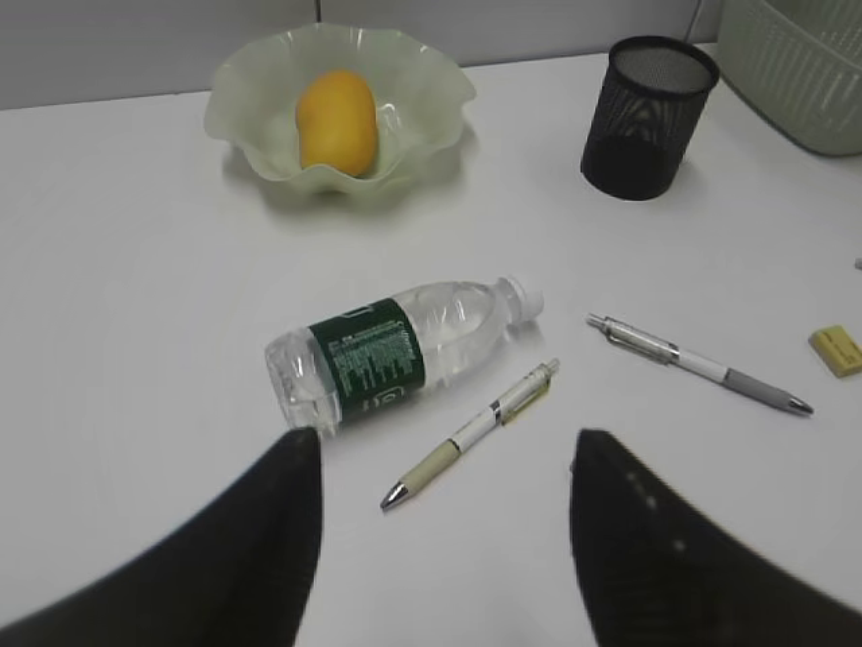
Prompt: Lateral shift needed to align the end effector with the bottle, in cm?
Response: From here, 2.3 cm to the left.

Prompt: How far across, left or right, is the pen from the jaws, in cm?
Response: Probably 2.0 cm to the right.

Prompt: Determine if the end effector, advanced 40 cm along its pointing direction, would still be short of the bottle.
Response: no

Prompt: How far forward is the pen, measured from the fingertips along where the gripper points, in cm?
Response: About 23.9 cm.

